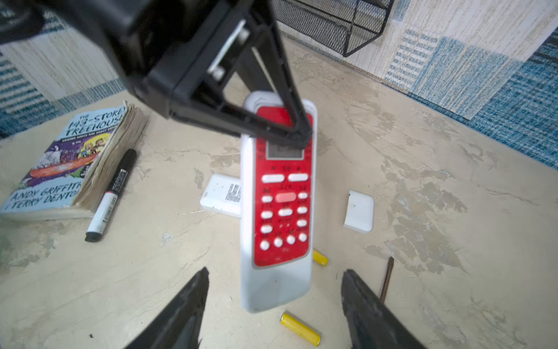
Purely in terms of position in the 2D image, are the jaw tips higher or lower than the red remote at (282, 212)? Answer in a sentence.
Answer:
In the 2D image, the jaw tips appear lower than the red remote at (282, 212).
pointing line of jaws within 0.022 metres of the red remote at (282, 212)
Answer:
yes
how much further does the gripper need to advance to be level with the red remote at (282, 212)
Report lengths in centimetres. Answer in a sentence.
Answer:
Along the tool axis, the red remote at (282, 212) sits beyond the tool tip by 4.1 centimetres.
